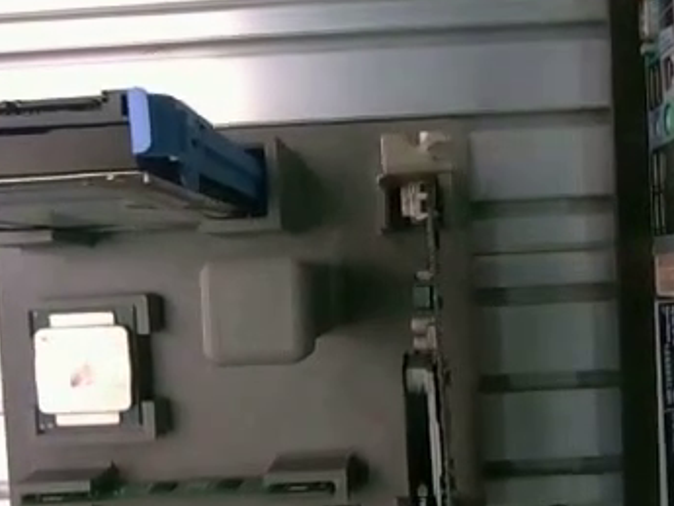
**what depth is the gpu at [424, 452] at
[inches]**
10.6 inches

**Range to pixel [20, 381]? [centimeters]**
36.3 centimeters

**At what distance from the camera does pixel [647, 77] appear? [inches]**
12.6 inches

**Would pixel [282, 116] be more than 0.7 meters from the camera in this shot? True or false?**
false

